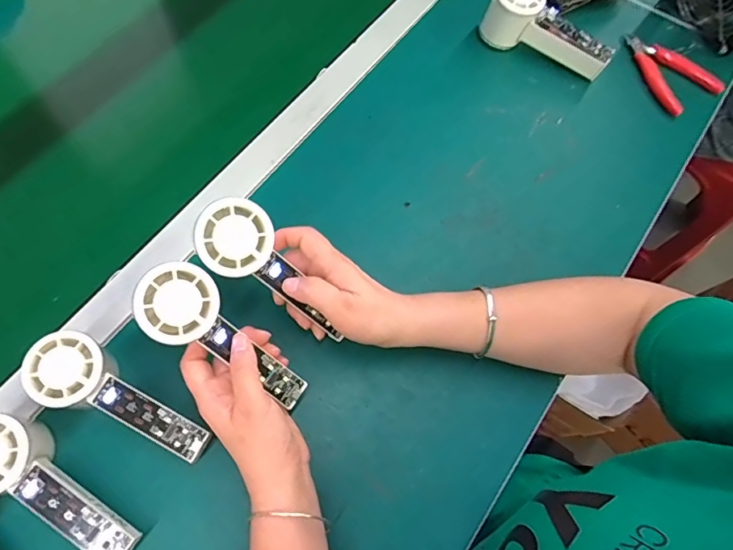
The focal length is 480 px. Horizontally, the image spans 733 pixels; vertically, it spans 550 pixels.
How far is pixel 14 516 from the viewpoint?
36.0 cm

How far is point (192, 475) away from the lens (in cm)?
38.8

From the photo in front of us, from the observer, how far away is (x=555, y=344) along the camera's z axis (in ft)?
1.34

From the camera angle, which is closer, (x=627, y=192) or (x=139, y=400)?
(x=139, y=400)

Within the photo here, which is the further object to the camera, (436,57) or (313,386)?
(436,57)

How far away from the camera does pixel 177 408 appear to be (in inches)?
15.50

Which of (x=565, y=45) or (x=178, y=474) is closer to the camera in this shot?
(x=178, y=474)

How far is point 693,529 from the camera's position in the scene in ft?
0.78

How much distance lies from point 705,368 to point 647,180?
277 mm

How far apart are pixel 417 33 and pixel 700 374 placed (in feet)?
1.48

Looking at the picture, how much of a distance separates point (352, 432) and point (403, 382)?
0.207ft

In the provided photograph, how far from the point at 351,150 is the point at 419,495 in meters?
0.35

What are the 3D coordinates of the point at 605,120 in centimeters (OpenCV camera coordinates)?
(26.9, -17.4, 56.8)

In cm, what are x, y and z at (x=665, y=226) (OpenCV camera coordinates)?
(86.2, -14.0, 146.9)

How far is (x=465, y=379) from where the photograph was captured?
1.432ft

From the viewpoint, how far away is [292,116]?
0.53 meters

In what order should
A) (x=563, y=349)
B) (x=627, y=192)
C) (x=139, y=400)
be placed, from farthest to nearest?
(x=627, y=192), (x=563, y=349), (x=139, y=400)

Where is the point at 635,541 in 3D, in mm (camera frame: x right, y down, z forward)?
(130, 130, 245)

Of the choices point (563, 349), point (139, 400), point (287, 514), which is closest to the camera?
point (287, 514)

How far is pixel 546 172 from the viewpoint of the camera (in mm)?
533

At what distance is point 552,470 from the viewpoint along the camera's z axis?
20.01 inches

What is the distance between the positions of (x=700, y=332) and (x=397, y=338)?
20.5 centimetres

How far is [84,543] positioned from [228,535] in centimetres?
10.4
